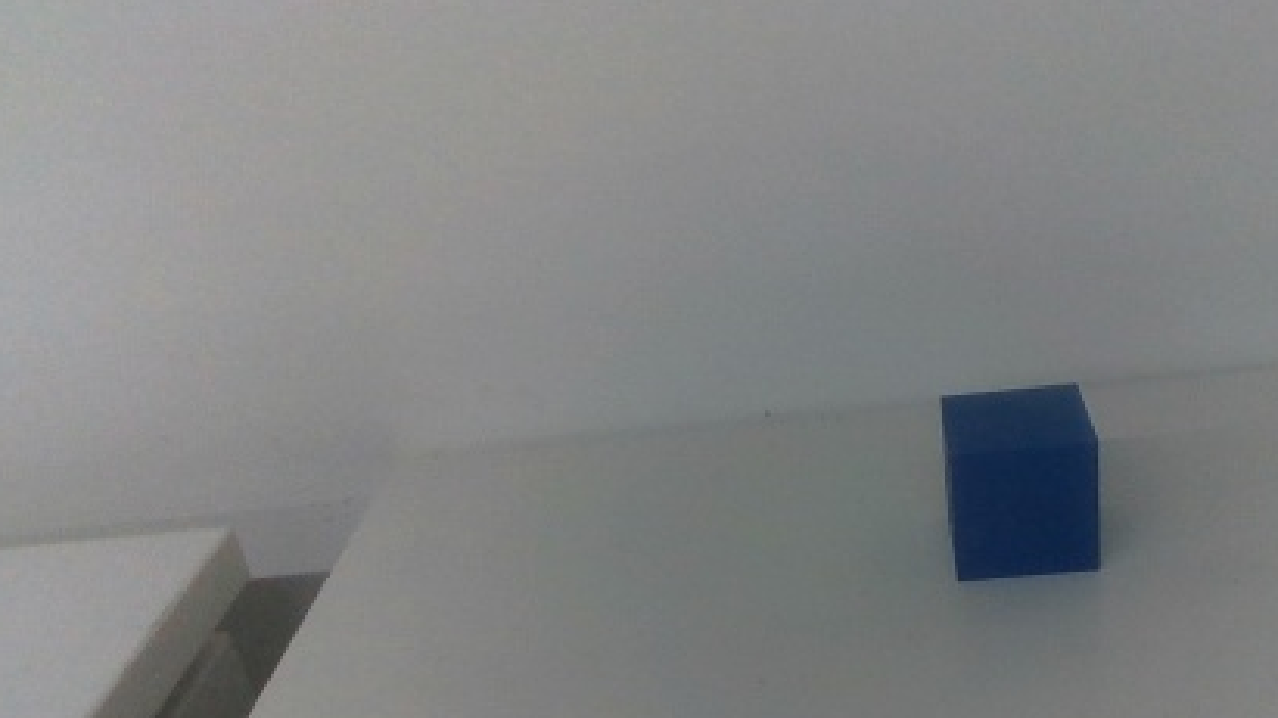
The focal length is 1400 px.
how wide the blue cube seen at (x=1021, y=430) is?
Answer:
about 5.0 cm
